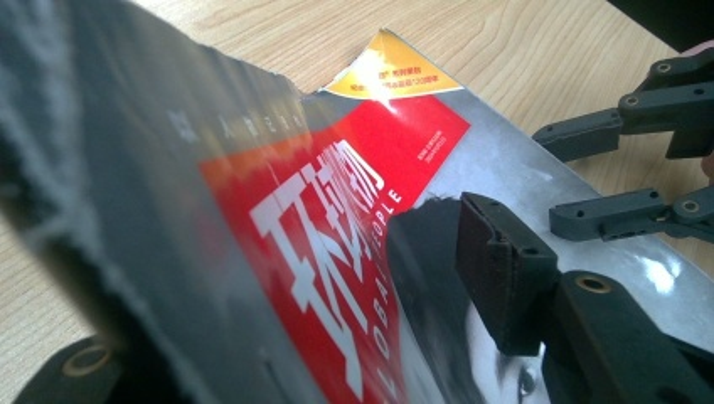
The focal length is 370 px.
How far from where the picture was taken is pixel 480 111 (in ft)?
0.585

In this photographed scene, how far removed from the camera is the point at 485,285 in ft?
0.285

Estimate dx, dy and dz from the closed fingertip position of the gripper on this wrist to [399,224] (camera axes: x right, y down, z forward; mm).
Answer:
(7, 2, 34)

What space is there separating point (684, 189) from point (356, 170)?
0.208 m

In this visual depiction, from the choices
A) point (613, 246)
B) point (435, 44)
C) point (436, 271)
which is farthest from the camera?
point (435, 44)

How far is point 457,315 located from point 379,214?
0.163ft

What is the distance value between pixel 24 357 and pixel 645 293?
0.227 metres

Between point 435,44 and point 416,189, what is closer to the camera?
point 416,189

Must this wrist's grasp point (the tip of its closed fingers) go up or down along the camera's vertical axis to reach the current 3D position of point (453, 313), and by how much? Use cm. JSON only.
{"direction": "down", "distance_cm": 3.6}

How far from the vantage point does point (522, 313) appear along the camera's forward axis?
7.5 cm

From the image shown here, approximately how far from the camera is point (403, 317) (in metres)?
0.136

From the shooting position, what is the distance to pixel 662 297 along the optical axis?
154 millimetres

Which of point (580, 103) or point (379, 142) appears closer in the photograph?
point (379, 142)

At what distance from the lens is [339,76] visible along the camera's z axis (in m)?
0.182

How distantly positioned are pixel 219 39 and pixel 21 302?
132 millimetres

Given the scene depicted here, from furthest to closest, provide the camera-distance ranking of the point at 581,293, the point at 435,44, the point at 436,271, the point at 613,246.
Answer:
the point at 435,44 > the point at 613,246 > the point at 436,271 > the point at 581,293

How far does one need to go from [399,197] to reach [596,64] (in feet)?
0.665

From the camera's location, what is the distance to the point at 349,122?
0.168 m

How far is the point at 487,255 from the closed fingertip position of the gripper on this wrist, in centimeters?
3.5

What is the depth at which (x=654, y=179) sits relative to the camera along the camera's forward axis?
21.7 centimetres

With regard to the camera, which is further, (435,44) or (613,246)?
(435,44)

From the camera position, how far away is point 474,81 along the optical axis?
0.213 metres

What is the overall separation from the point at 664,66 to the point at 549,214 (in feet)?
0.299

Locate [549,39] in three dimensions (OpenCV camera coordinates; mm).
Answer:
(134, -114, 253)

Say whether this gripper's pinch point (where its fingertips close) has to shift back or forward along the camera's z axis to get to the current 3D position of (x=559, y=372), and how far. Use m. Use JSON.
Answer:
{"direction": "back", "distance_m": 0.047}

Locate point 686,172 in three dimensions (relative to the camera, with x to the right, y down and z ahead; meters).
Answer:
(0.205, -0.018, 0.226)

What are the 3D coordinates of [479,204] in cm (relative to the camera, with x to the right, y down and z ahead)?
(3.3, 0.1, 9.9)
